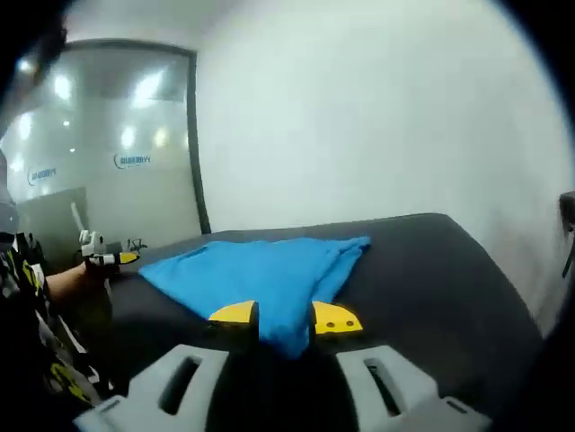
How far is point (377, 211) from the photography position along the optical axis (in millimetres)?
591

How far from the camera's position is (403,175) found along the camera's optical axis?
0.514 m

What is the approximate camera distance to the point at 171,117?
39.42 inches

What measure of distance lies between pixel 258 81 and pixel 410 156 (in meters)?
0.766

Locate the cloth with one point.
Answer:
(260,274)

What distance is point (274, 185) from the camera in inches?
32.57

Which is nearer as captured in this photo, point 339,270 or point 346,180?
point 339,270

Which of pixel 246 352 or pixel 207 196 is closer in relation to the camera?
pixel 246 352

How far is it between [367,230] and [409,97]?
0.466 meters

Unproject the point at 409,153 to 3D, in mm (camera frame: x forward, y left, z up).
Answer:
(487, -391, 198)

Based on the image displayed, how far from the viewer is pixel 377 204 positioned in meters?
0.588

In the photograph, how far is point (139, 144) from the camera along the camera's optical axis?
0.836m

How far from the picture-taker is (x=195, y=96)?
1.103 metres

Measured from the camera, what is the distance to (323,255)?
0.303 meters

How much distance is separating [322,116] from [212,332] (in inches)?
28.52

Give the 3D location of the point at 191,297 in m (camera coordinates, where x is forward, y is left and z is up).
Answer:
(0.225, 0.132, -0.114)

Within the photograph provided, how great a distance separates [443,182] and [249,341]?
25.48 inches

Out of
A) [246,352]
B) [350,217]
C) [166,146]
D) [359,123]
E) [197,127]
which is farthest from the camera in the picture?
[197,127]
